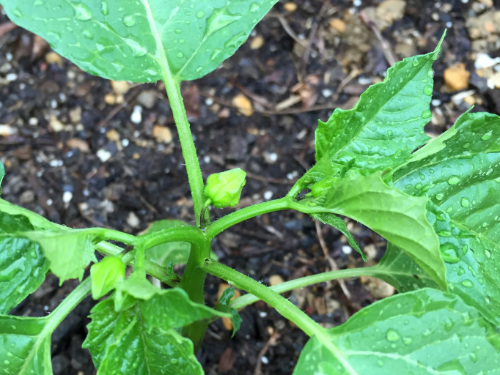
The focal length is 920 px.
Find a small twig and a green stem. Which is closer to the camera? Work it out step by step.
Small twig: at (331, 258), depth ~ 29.5 cm
Green stem: at (187, 146), depth ~ 22.2 cm
Comparison: 22.2 < 29.5
Answer: green stem
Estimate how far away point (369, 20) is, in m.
0.331
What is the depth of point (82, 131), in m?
0.315
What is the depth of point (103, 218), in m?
0.300
